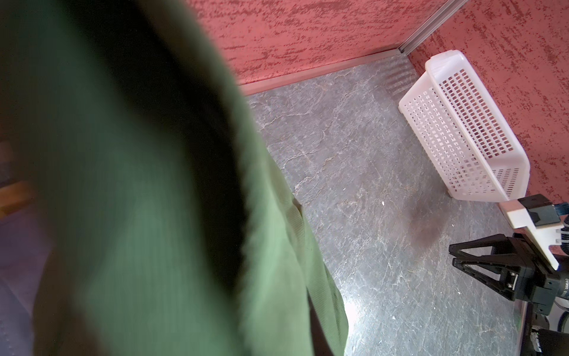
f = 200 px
point 347,53 distance from lens: 49.0 cm.
point 390,120 camera depth: 49.8 cm.
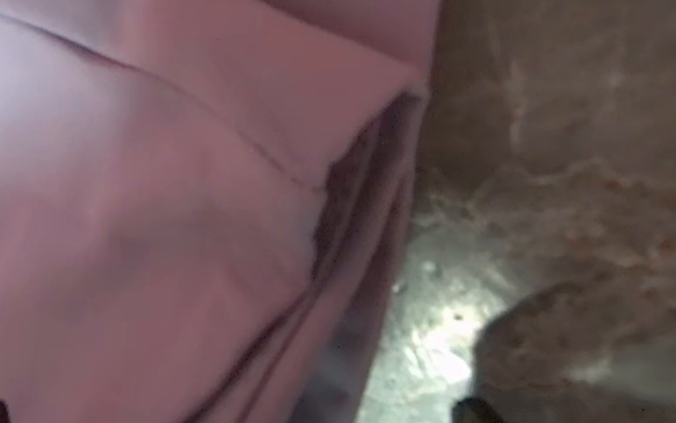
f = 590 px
point 658,52 distance from lens: 8.3 cm.
point 649,283 camera depth: 9.6 cm.
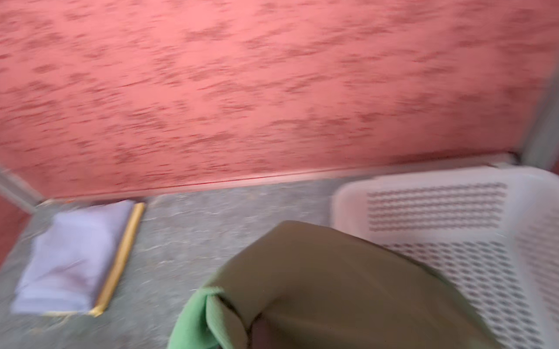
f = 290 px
point 96,276 distance from lens: 52.8 cm.
point 71,86 camera depth: 48.3 cm.
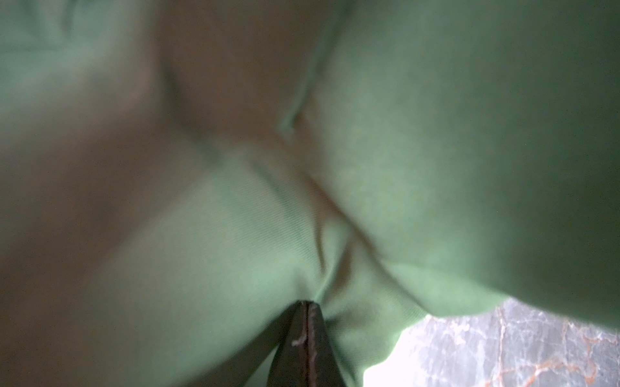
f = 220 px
point 273,326 distance from lens: 9.4 cm.
point 353,348 camera depth: 9.8 cm.
